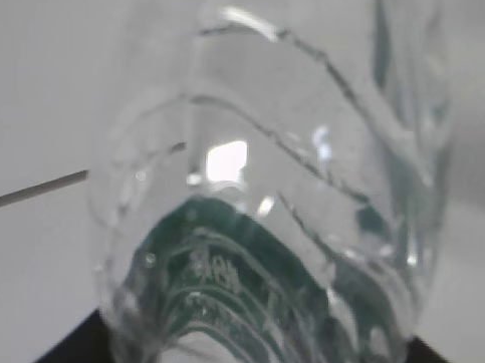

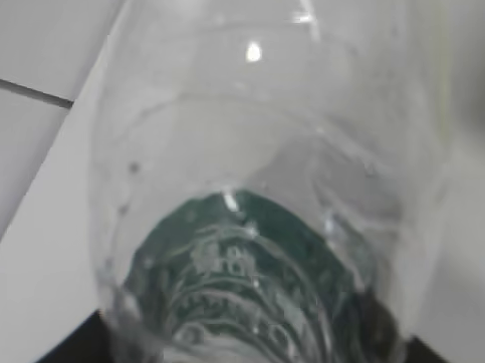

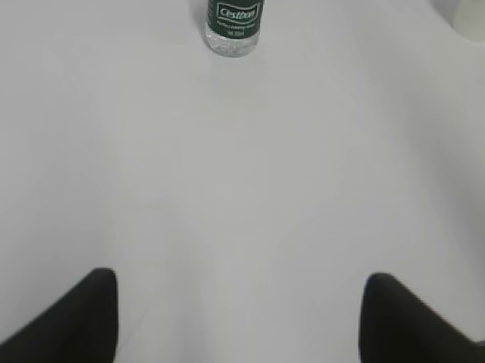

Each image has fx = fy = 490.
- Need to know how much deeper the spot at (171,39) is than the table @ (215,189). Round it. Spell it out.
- eleven centimetres
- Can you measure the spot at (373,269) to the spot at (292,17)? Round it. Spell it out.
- thirty-two centimetres
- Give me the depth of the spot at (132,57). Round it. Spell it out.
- fifty centimetres
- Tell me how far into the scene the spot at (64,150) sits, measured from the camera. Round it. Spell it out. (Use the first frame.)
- thirty-six centimetres
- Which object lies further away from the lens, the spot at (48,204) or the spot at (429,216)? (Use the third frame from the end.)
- the spot at (48,204)
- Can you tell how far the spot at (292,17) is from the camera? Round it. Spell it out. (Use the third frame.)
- fifty-six centimetres
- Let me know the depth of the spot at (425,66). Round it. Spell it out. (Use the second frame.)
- twenty-seven centimetres
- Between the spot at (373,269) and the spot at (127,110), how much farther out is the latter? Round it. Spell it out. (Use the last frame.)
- eight centimetres
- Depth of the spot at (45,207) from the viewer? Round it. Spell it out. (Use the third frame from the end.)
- thirty-six centimetres
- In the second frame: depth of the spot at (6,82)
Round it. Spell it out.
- thirty-eight centimetres
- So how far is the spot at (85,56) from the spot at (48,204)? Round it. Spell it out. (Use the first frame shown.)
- eleven centimetres
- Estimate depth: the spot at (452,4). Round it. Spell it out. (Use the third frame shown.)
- sixty-one centimetres
